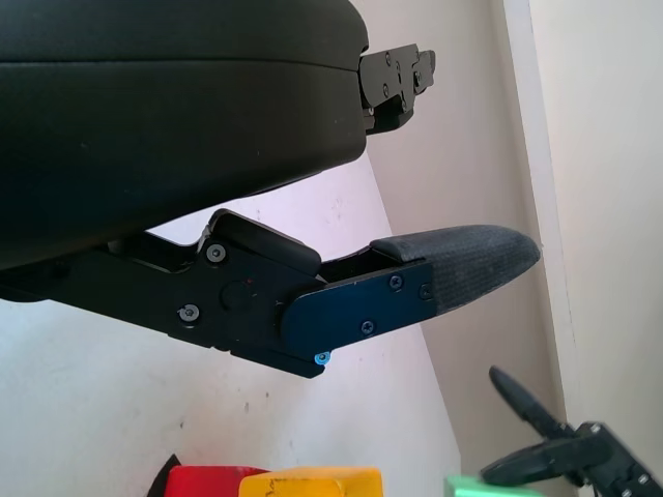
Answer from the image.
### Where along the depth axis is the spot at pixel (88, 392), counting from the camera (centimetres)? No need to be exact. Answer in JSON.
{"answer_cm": 17}

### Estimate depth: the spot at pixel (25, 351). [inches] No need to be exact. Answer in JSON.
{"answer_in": 6}

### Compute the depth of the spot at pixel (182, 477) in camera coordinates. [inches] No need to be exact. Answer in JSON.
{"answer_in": 8}

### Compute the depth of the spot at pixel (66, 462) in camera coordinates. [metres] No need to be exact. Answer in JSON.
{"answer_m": 0.16}

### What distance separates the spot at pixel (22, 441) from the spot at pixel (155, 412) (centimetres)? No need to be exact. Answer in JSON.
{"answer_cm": 6}

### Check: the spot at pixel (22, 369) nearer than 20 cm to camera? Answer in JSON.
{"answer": true}

